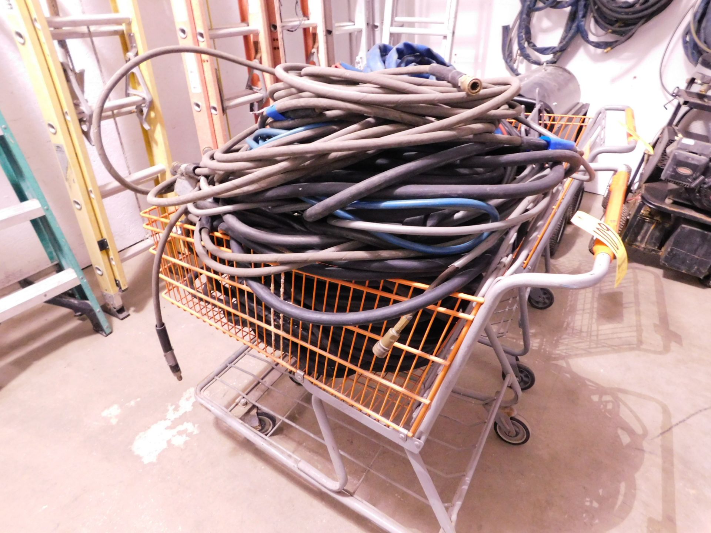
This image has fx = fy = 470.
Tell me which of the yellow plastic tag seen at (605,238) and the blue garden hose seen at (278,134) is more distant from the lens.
The blue garden hose is further.

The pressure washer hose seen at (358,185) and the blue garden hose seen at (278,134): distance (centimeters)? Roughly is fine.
That's roughly 25 centimeters.

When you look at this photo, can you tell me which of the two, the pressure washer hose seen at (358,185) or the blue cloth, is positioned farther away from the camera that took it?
the blue cloth

